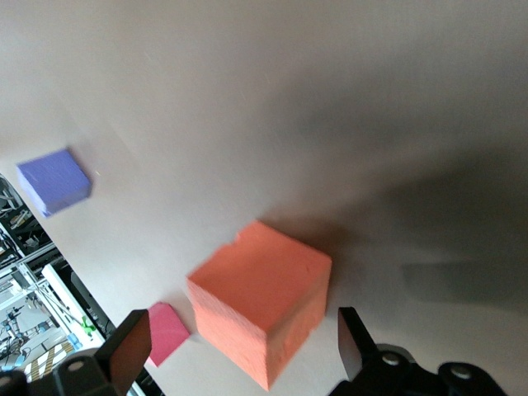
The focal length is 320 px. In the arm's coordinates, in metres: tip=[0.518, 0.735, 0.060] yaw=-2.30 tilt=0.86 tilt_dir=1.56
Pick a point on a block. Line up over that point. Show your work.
Block: at (257, 293)
Going straight down, the gripper lands at: (245, 315)
Gap right in the image ~ -0.002 m
Gap up in the image ~ 0.005 m
Image right, in the arm's axes = (cos(yaw), sin(yaw)) = (cos(-2.30), sin(-2.30)) = (-0.666, -0.746)
Image up, in the arm's axes = (-sin(yaw), cos(yaw)) = (0.746, -0.666)
Move = gap right * image right + gap up * image up = -0.002 * (-0.666, -0.746) + 0.005 * (0.746, -0.666) = (0.005, -0.002) m
Target = tip + move = (0.518, 0.735) + (0.005, -0.002) = (0.523, 0.733) m
Distance to move = sqrt(0.005**2 + (-0.002)**2) = 0.005 m
Lined up before the move (within 0.02 m)? 0.005 < 0.02, so yes
